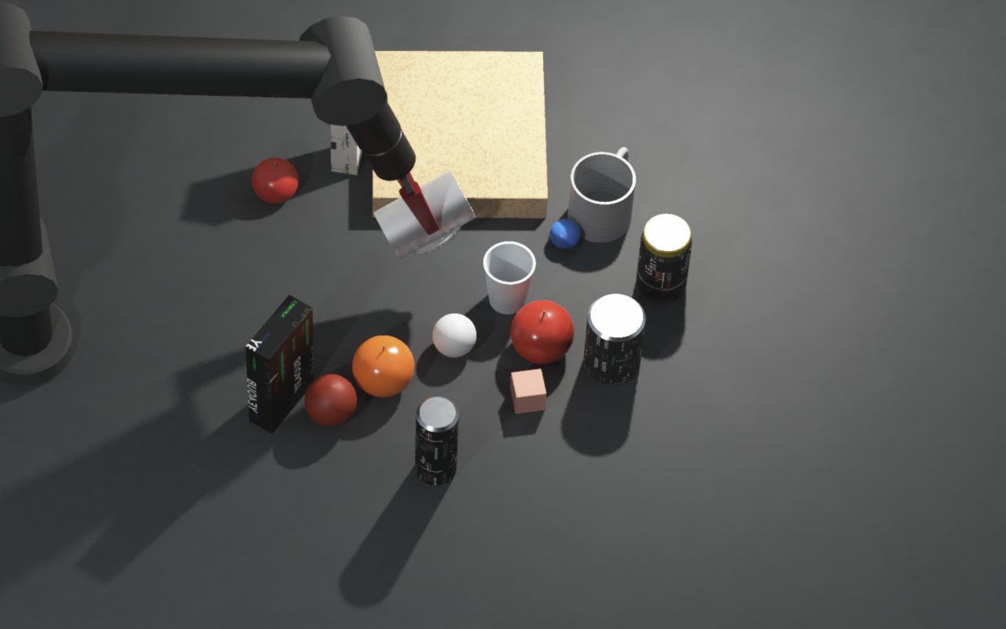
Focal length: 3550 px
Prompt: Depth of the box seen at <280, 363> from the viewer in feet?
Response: 14.5

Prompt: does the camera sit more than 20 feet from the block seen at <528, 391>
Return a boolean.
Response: false

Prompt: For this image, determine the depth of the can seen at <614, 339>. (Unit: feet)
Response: 14.8

